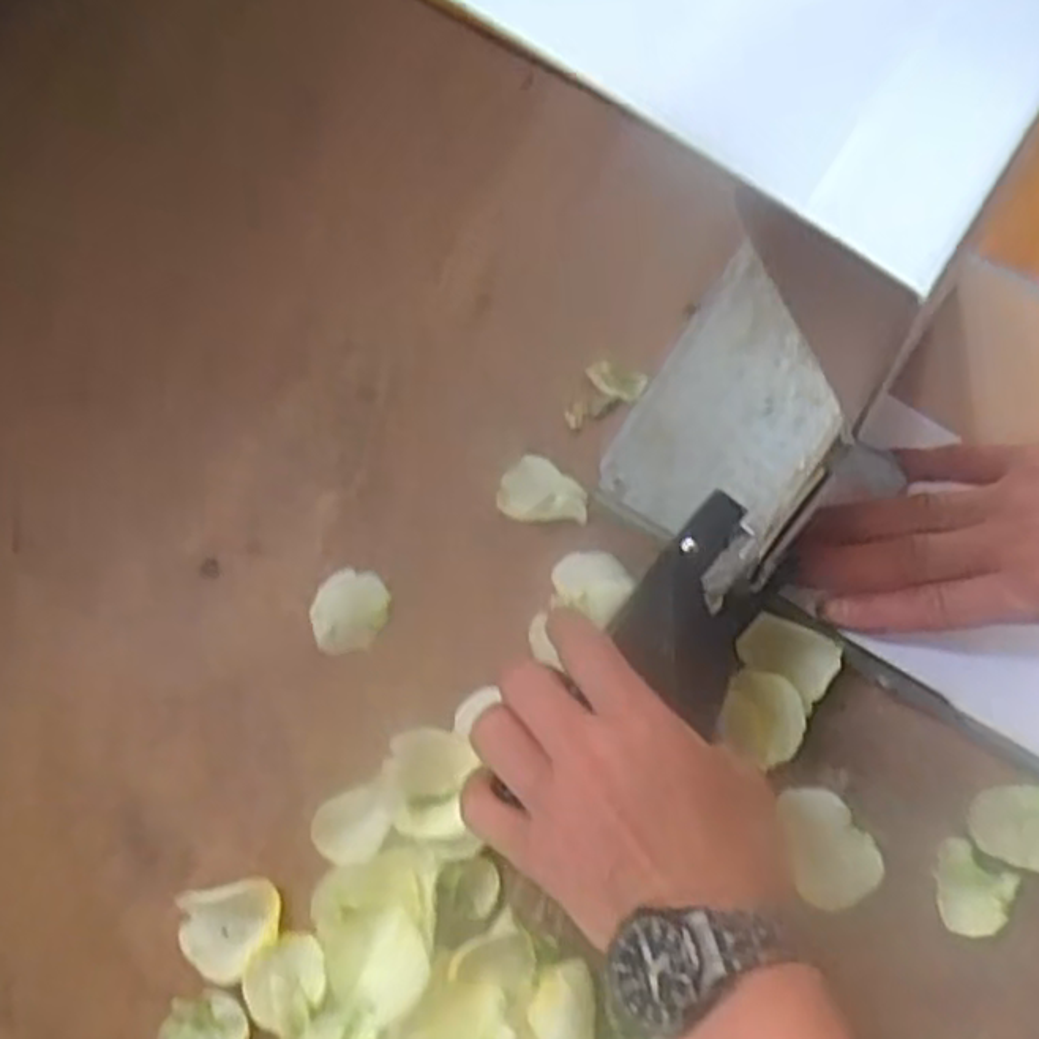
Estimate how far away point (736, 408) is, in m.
0.496
